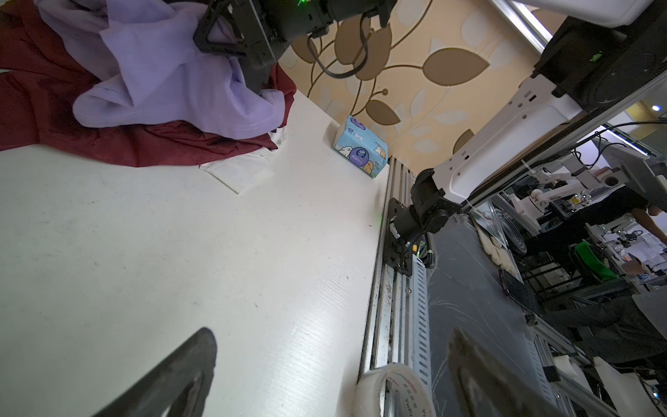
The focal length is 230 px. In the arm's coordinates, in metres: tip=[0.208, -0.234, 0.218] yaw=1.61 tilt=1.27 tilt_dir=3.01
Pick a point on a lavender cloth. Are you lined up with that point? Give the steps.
Lavender cloth: at (130, 41)
Going straight down, the gripper lands at: (223, 403)
Offset right in the image ≈ -0.201 m
Offset up in the image ≈ 0.262 m
Image right, in the arm's axes = (cos(yaw), sin(yaw)) = (cos(1.61), sin(1.61)) = (-0.039, 0.999)
Image up, in the arm's axes = (-sin(yaw), cos(yaw)) = (-0.999, -0.039)
Move = offset right · image right + offset up · image up = -0.201 · (-0.039, 0.999) + 0.262 · (-0.999, -0.039) = (-0.254, -0.211) m
Target = tip + move = (0.208, -0.234) + (-0.254, -0.211) = (-0.046, -0.445) m
Length of the move = √((-0.254)² + (-0.211)²) = 0.330 m
Lined up (within 0.02 m)? 0.330 ≥ 0.02, so no
